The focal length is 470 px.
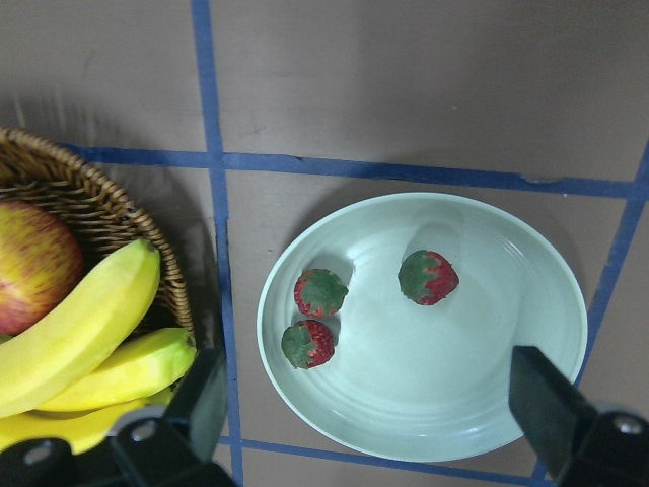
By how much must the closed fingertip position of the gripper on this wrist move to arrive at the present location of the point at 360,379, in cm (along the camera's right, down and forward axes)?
(0.8, 5.7, 17.0)

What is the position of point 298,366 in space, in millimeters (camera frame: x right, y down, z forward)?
(-21, 78, 299)

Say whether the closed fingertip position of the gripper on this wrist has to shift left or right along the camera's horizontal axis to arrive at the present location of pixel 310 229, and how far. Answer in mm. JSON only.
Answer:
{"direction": "left", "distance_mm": 24}

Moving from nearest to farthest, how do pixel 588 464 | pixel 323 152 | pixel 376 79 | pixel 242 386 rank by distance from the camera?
pixel 588 464, pixel 376 79, pixel 323 152, pixel 242 386

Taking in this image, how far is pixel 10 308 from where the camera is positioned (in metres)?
0.254

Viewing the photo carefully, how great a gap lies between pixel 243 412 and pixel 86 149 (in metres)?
0.221

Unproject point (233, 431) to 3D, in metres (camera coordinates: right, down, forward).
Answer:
(-0.079, 0.152, 0.380)

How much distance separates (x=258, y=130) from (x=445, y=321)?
0.164 meters

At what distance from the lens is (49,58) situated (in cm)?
26.4

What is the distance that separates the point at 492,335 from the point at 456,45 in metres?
0.175

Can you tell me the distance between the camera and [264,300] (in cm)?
28.6

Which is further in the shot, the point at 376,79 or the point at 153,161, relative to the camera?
the point at 153,161

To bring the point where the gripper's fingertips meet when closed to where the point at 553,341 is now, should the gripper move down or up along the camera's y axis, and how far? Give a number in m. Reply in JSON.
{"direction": "down", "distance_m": 0.022}

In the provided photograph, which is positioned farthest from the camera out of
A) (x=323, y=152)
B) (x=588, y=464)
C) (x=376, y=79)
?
(x=323, y=152)

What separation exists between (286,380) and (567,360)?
0.177 metres

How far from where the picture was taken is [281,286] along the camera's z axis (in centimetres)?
29.0

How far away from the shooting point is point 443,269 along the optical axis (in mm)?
265

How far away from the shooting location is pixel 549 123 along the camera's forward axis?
248 mm

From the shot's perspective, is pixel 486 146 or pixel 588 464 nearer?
pixel 588 464

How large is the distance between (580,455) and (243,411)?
1.037ft

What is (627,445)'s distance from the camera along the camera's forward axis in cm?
9.2

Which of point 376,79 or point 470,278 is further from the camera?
point 470,278

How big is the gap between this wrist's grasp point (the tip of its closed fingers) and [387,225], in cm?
12.4

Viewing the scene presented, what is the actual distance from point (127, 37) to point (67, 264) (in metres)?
0.131

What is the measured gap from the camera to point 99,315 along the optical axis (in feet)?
0.816

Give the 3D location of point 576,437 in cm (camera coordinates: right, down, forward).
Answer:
(5.4, 4.4, 10.5)

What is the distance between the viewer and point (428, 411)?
1.088ft
